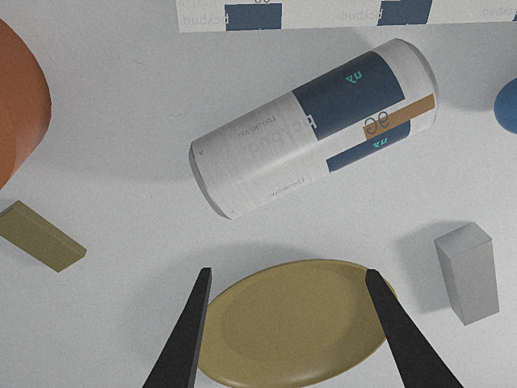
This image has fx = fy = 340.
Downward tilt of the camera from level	55 degrees
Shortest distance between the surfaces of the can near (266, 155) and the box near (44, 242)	11 centimetres
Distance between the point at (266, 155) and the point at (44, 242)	17 centimetres
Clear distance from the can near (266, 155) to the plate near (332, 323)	7 centimetres
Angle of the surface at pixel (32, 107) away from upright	0 degrees
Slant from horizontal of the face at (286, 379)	39 degrees
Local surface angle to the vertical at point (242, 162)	57 degrees
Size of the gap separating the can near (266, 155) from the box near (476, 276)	14 centimetres
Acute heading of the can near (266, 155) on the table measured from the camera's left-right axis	25 degrees
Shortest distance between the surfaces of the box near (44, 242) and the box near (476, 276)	29 centimetres
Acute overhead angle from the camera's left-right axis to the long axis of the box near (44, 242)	59 degrees
